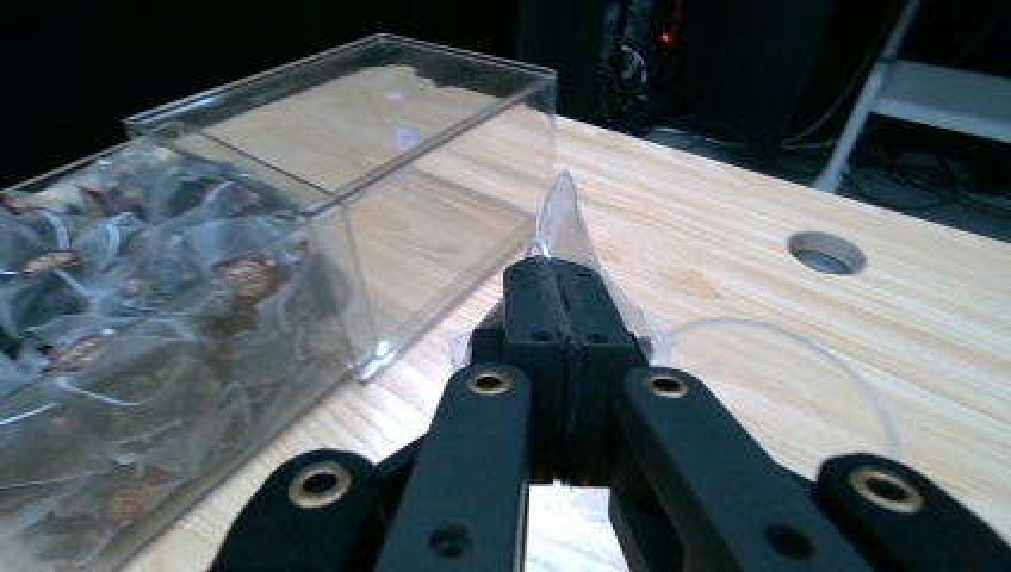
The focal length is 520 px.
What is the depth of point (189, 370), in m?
0.199
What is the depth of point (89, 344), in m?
0.186
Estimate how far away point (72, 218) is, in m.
0.232
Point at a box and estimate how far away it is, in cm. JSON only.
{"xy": [244, 256], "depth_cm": 21.2}
